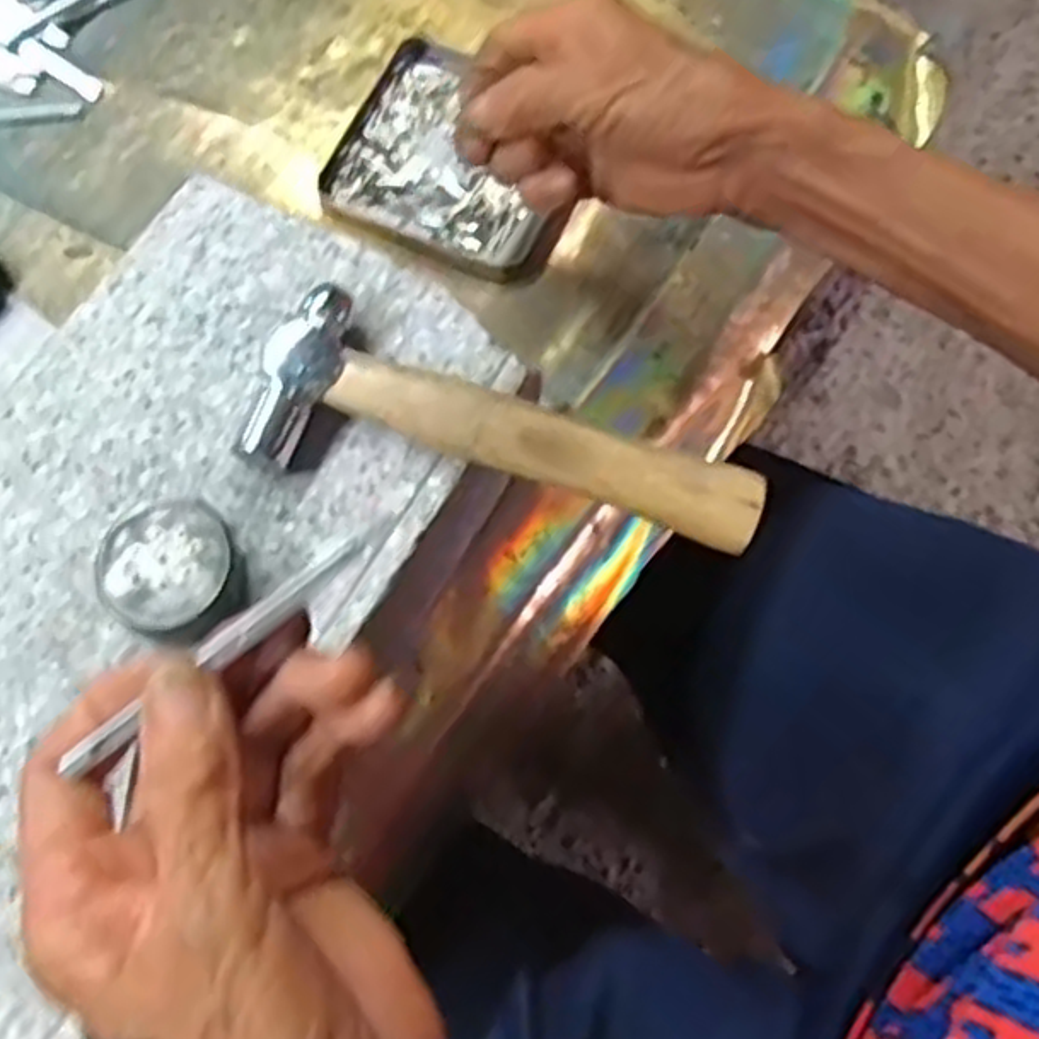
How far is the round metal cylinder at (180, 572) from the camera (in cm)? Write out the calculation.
Opposite edges: (94, 572), (247, 572)
Actual span ≈ 4.4 cm
Span in the image = 247 − 94 = 153 px
Focal length ≈ 1070 px
Depth = focal length × actual span ÷ span in the image = 1070 × 4.4 ÷ 153 = 30.8 cm
